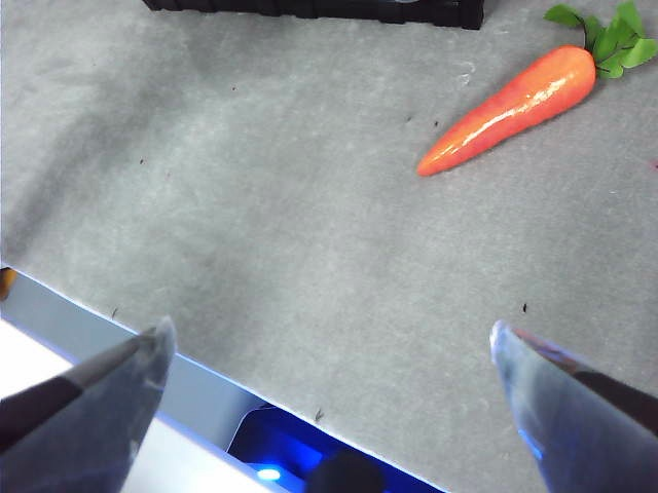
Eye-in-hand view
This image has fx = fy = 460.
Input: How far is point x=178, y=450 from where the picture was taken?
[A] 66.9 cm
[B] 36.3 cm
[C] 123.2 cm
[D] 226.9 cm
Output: B
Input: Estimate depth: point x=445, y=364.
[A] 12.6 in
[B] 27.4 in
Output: A
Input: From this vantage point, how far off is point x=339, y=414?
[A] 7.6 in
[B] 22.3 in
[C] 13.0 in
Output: C
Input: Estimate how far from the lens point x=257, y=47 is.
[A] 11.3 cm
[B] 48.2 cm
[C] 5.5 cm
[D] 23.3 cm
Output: B
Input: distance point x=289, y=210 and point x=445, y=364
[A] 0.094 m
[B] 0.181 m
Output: B
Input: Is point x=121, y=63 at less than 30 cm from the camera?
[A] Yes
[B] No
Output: B
